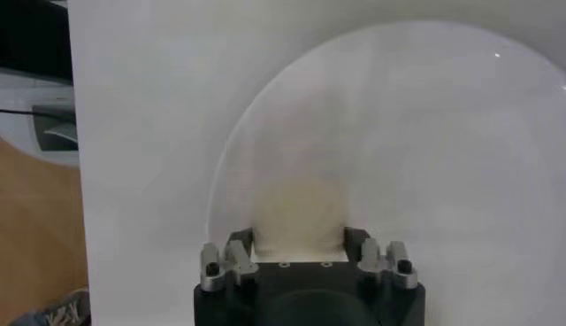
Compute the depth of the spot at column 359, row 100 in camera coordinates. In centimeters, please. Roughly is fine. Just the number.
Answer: 22
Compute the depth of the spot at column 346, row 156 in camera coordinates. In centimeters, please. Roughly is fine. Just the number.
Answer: 23
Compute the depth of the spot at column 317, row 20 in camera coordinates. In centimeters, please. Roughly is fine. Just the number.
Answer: 23
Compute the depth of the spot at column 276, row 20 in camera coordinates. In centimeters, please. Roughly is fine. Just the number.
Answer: 23
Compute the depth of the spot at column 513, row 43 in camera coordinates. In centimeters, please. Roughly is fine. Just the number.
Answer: 21
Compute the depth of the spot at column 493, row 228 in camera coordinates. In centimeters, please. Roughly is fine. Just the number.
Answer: 23
